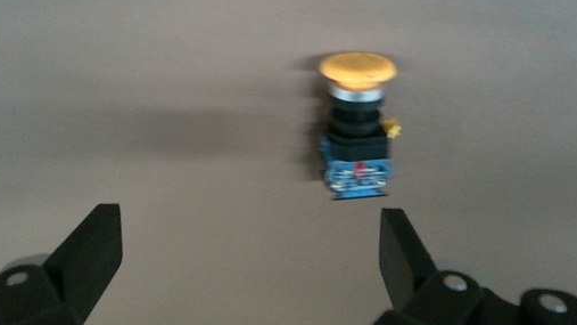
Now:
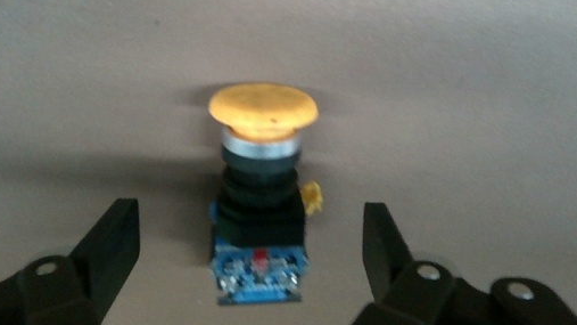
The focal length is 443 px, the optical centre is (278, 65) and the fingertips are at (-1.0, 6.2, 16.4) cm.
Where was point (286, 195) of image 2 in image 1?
[374, 126]
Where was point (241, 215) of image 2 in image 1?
[345, 139]
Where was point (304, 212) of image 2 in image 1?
[386, 137]
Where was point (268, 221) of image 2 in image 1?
[363, 143]
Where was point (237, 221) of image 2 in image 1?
[342, 144]
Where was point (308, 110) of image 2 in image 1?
[388, 68]
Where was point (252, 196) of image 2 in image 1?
[351, 127]
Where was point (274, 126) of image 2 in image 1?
[368, 80]
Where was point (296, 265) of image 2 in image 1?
[383, 172]
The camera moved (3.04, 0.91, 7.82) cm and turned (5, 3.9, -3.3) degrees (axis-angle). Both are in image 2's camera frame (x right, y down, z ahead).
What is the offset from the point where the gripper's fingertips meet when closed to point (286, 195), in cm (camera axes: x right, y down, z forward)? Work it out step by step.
Match in image 1: (374, 126)
Lens distortion: small
With the camera's turn undone = (374, 126) rotated by (-5, -3.9, 3.3) degrees = (339, 170)
Shift in x = 339 − 286 = 53 px
Pixels from centre = 339 − 278 = 61 px
Depth = (focal length × move right − pixels from centre × move ahead) ÷ shift = (443 × 3.04 − 61 × 7.82) ÷ 53 = (1346.72 − 477.02) ÷ 53 = 869.7 ÷ 53 = 16.4 cm
Right of the camera = (x − centre x) × depth ÷ focal length = (286 − 278) × 16.4 ÷ 443 = 0.3 cm
Down from the camera = (y − centre y) × depth ÷ focal length = (195 − 65) × 16.4 ÷ 443 = 4.8 cm
Offset = (right, down, depth) − fingertips = (0.3, 4.8, 16.4) − (-1.0, 6.2, 16.4) = (1.3, -1.4, 0.0) cm
Between the fingers? maybe
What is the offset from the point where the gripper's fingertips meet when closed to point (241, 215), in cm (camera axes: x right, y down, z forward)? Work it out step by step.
Match in image 1: (345, 139)
Lens distortion: small
With the camera's turn undone = (345, 139) rotated by (-5, -3.9, 3.3) degrees = (310, 182)
Shift in x = 310 − 241 = 69 px
Pixels from centre = 310 − 278 = 32 px
Depth = (focal length × move right − pixels from centre × move ahead) ÷ shift = (443 × 3.04 − 32 × 7.82) ÷ 69 = (1346.72 − 250.24) ÷ 69 = 1096.48 ÷ 69 = 15.9 cm
Right of the camera = (x − centre x) × depth ÷ focal length = (241 − 278) × 15.9 ÷ 443 = -1.3 cm
Down from the camera = (y − centre y) × depth ÷ focal length = (215 − 65) × 15.9 ÷ 443 = 5.4 cm
Offset = (right, down, depth) − fingertips = (-1.3, 5.4, 15.9) − (-1.0, 6.2, 16.4) = (-0.3, -0.8, -0.5) cm
Between the fingers? yes
